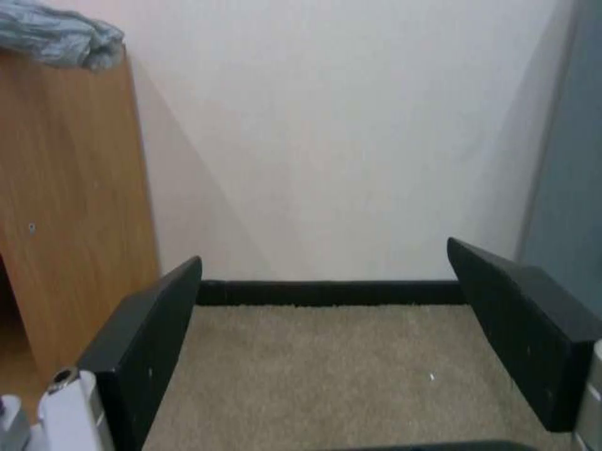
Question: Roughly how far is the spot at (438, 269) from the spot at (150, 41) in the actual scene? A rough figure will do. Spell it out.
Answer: Seventy-five centimetres

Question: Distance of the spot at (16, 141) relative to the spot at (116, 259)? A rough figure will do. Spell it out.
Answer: Twenty-three centimetres

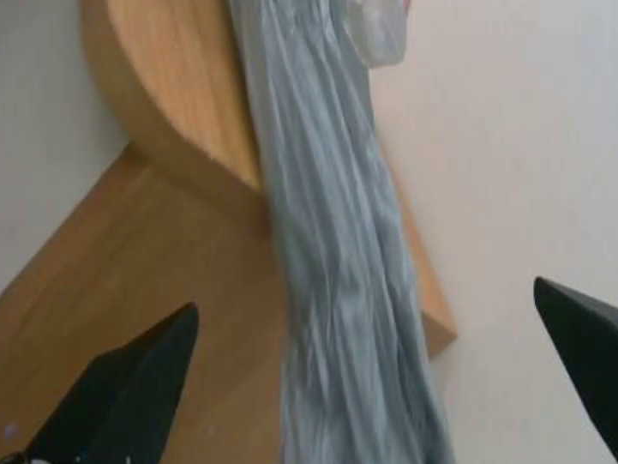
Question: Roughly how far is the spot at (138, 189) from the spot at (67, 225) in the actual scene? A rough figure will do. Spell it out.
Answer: Three centimetres

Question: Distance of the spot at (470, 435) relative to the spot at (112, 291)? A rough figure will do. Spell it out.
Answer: Thirty-one centimetres

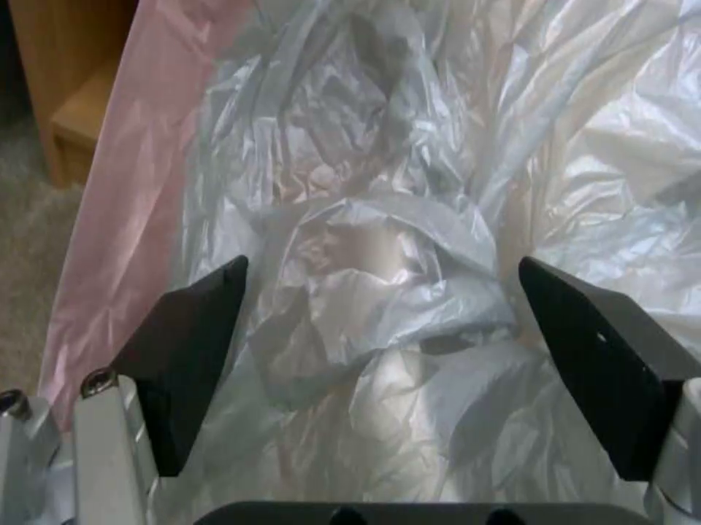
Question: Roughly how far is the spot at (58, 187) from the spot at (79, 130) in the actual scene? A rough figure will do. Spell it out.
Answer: Seven centimetres

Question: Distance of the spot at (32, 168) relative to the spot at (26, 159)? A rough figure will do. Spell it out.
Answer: One centimetre

